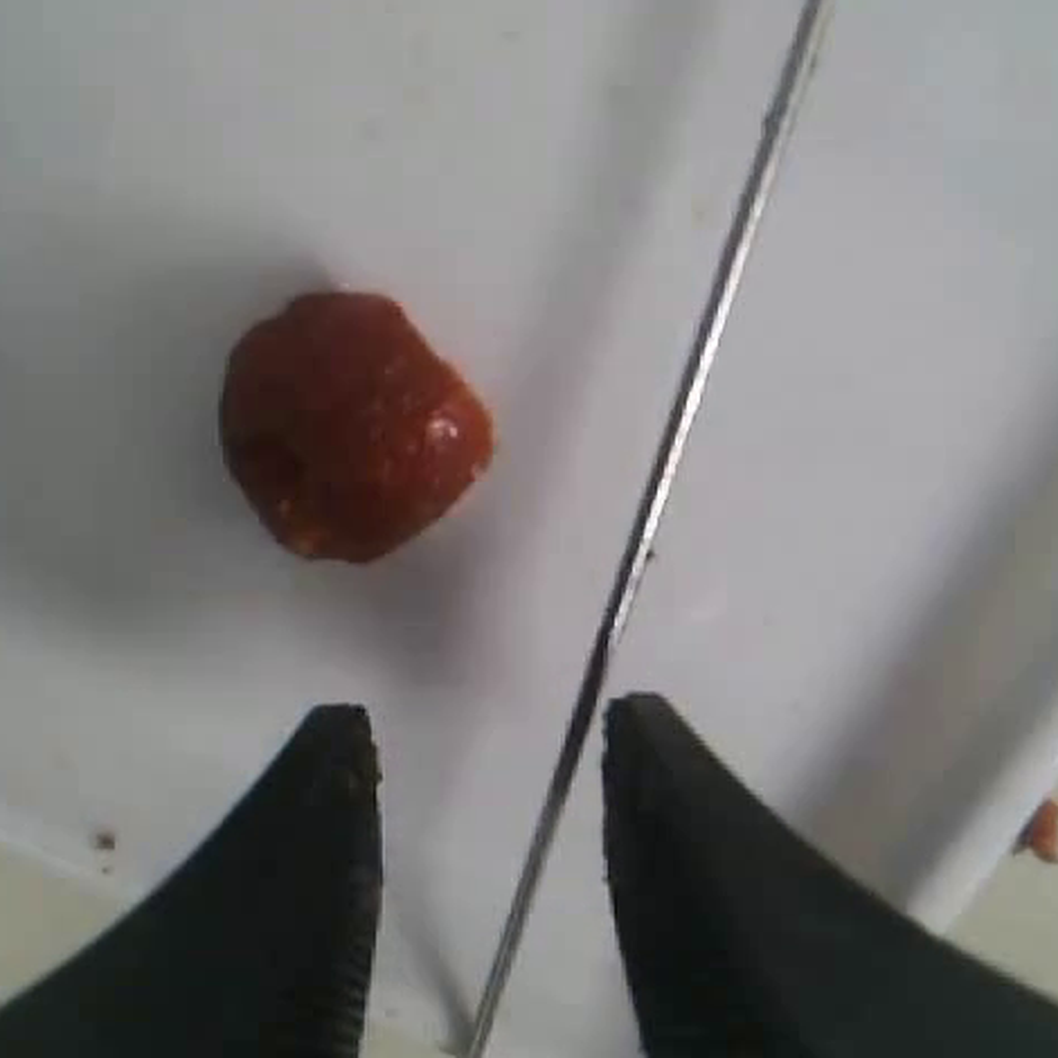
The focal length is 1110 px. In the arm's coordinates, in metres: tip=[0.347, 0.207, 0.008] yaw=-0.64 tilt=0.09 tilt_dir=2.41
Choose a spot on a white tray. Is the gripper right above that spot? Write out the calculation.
White tray: pixel (37, 190)
Spot straight below the gripper: (496, 682)
Error right in the picture ≈ -0.055 m
Error up in the picture ≈ 0.057 m
Picture right, in the arm's axes = (cos(yaw), sin(yaw)) = (cos(-0.64), sin(-0.64)) = (0.802, -0.597)
Picture up, in the arm's axes = (-sin(yaw), cos(yaw)) = (0.597, 0.802)
Move = error right × picture right + error up × picture up = -0.055 × (0.802, -0.597) + 0.057 × (0.597, 0.802) = (-0.010, 0.079) m
Target = tip + move = (0.347, 0.207) + (-0.010, 0.079) = (0.337, 0.286) m
Distance to move = √((-0.010)² + 0.079²) = 0.080 m
Lined up (within 0.02 m)? 0.080 ≥ 0.02, so no
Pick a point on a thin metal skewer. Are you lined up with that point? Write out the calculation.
Thin metal skewer: pixel (802, 50)
Spot straight below the gripper: (496, 682)
Error right in the picture ≈ 0.029 m
Error up in the picture ≈ 0.075 m
Picture right, in the arm's axes = (cos(yaw), sin(yaw)) = (cos(-0.64), sin(-0.64)) = (0.802, -0.597)
Picture up, in the arm's axes = (-sin(yaw), cos(yaw)) = (0.597, 0.802)
Move = error right × picture right + error up × picture up = 0.029 × (0.802, -0.597) + 0.075 × (0.597, 0.802) = (0.068, 0.043) m
Target = tip + move = (0.347, 0.207) + (0.068, 0.043) = (0.415, 0.250) m
Distance to move = √(0.068² + 0.043²) = 0.080 m
Lined up (within 0.02 m)? 0.080 ≥ 0.02, so no
